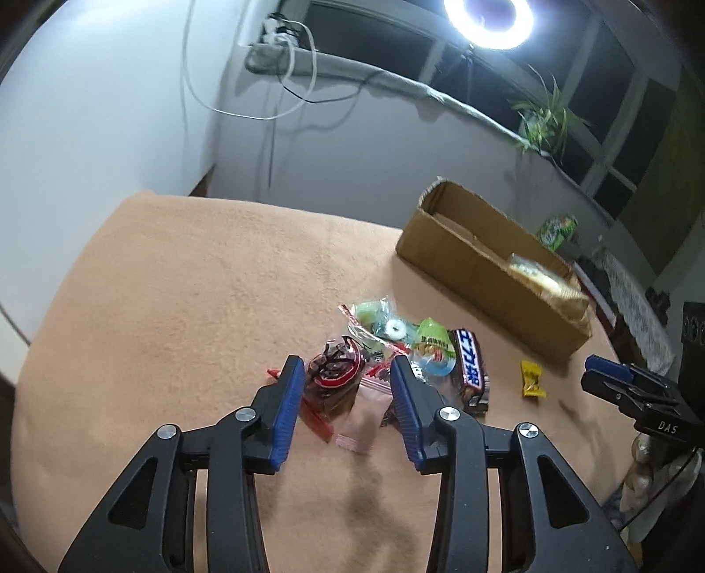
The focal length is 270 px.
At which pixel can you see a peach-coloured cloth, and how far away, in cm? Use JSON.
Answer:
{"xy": [176, 287], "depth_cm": 18.2}

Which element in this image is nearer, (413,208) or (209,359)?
(209,359)

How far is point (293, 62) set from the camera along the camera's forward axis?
0.421 metres

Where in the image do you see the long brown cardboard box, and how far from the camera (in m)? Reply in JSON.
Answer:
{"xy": [484, 264], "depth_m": 0.234}

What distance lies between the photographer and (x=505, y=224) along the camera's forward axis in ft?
1.148

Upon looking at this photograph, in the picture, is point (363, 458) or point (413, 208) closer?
point (363, 458)

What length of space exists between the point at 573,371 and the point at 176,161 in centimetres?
70.0

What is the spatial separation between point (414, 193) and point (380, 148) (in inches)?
6.60

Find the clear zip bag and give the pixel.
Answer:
(365, 414)

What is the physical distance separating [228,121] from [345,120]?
28.7 cm

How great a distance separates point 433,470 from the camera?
0.206ft

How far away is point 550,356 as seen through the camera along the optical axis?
0.252 m

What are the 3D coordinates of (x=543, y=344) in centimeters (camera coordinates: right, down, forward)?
(22.3, 5.8, 24.7)

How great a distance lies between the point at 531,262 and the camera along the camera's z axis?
294 millimetres

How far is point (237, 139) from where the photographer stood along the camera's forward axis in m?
0.555

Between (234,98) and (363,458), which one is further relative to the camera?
(234,98)

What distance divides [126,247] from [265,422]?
23.0 centimetres

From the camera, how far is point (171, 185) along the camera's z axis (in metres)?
0.371

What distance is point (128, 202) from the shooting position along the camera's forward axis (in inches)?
8.87

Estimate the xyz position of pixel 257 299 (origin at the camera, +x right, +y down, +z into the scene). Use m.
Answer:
(-0.070, 0.005, 0.201)
